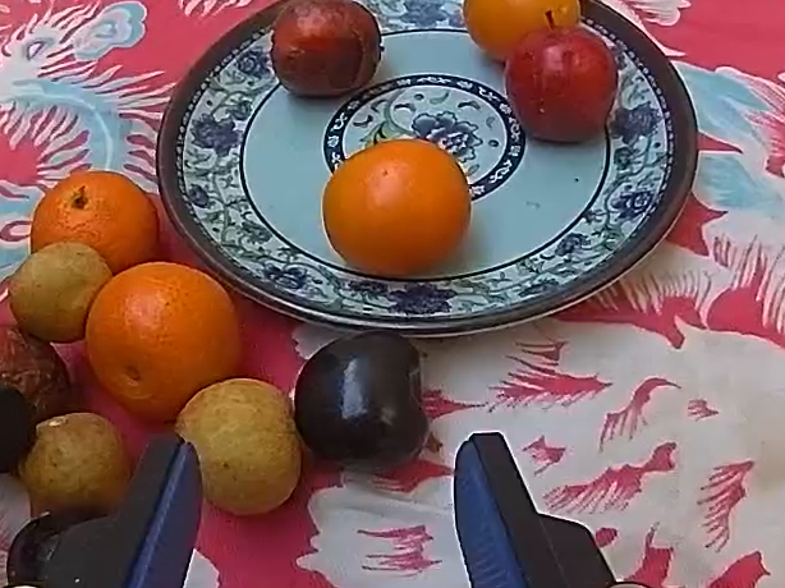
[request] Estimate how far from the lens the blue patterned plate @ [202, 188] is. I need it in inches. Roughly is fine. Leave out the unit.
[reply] 8
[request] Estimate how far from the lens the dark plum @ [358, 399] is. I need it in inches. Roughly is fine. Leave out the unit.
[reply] 6
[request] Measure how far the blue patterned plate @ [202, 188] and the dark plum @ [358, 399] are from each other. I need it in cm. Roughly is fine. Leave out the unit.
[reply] 9
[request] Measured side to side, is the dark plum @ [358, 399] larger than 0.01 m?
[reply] yep
